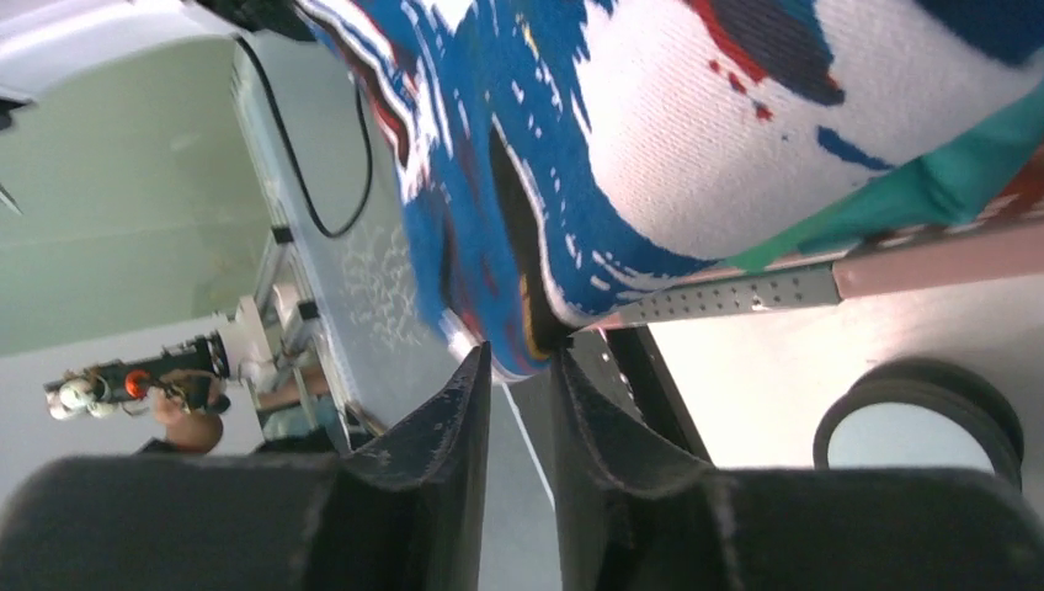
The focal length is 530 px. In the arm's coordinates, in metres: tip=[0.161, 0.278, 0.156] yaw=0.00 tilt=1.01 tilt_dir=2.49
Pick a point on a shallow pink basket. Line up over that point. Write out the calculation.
Shallow pink basket: at (936, 265)
Spot straight below the gripper: (645, 311)
Error right in the image ≈ 0.075 m
Error up in the image ≈ 0.032 m
Image right, in the arm's axes = (cos(yaw), sin(yaw)) = (cos(0.00), sin(0.00)) = (1.000, 0.000)
Image up, in the arm's axes = (-sin(yaw), cos(yaw)) = (0.000, 1.000)
Move = error right · image right + error up · image up = 0.075 · (1.000, 0.000) + 0.032 · (0.000, 1.000) = (0.075, 0.032) m
Goal = tip + move = (0.161, 0.278) + (0.075, 0.032) = (0.236, 0.310) m
Distance to move = √(0.075² + 0.032²) = 0.082 m
Already lined up (within 0.02 m)? 0.082 ≥ 0.02, so no
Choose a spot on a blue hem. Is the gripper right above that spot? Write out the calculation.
Blue hem: at (493, 246)
Spot straight below the gripper: (645, 311)
Error right in the image ≈ -0.018 m
Error up in the image ≈ 0.027 m
Image right, in the arm's axes = (cos(yaw), sin(yaw)) = (cos(0.00), sin(0.00)) = (1.000, 0.000)
Image up, in the arm's axes = (-sin(yaw), cos(yaw)) = (0.000, 1.000)
Move = error right · image right + error up · image up = -0.018 · (1.000, 0.000) + 0.027 · (0.000, 1.000) = (-0.018, 0.027) m
Goal = tip + move = (0.161, 0.278) + (-0.018, 0.027) = (0.143, 0.305) m
Distance to move = √((-0.018)² + 0.027²) = 0.032 m
Lined up (within 0.02 m)? 0.032 ≥ 0.02, so no
